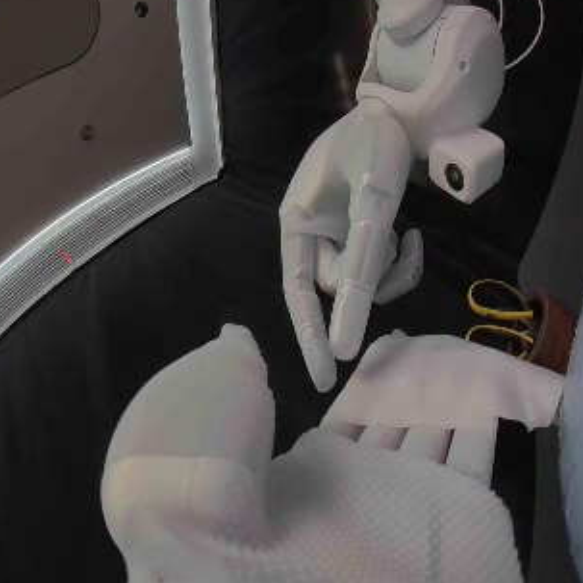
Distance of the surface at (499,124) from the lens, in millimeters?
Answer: about 678 millimeters
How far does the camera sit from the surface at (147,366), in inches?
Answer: about 25.7 inches
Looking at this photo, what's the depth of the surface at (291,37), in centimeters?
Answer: about 99.8 centimeters
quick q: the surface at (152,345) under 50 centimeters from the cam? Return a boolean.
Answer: false
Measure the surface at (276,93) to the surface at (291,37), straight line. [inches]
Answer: about 9.5 inches
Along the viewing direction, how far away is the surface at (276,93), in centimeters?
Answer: about 118.1 centimeters
